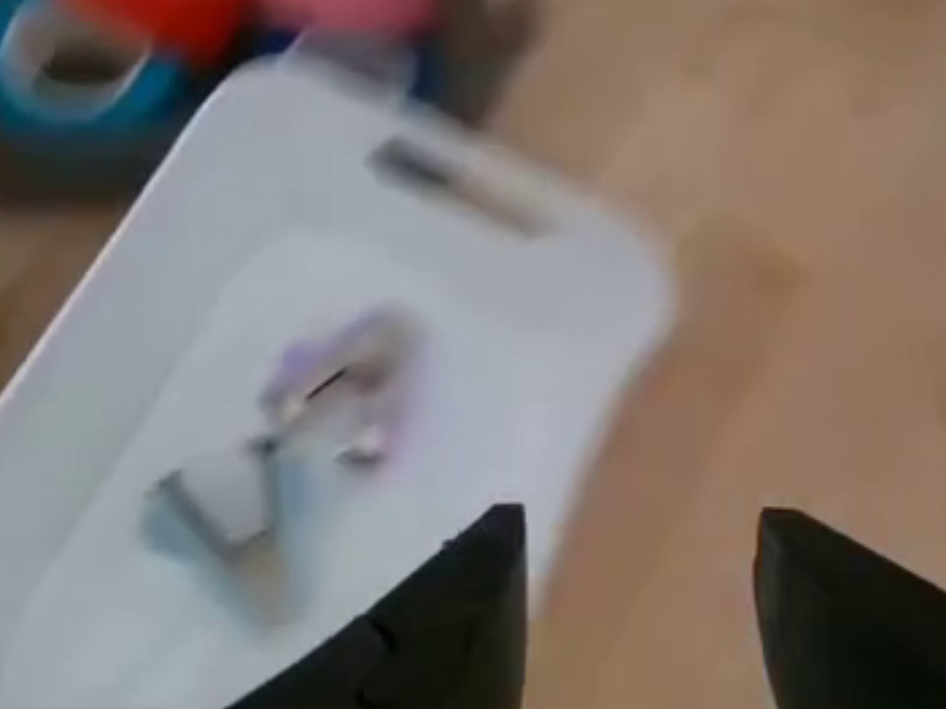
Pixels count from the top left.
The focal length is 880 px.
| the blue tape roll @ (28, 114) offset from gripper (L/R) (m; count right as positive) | -0.173 |
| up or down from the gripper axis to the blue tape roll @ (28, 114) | up |
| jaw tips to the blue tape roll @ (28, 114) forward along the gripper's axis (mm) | 182 |
